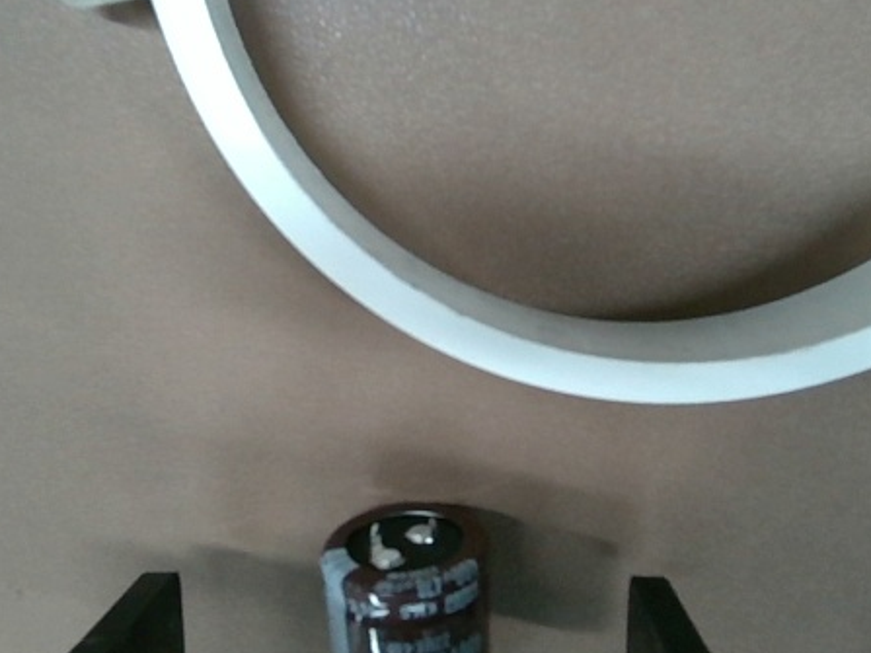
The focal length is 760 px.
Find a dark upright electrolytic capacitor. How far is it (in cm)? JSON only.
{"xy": [408, 636], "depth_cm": 12.9}
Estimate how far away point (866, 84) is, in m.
0.126
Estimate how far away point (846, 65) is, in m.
0.126
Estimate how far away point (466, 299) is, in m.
0.128
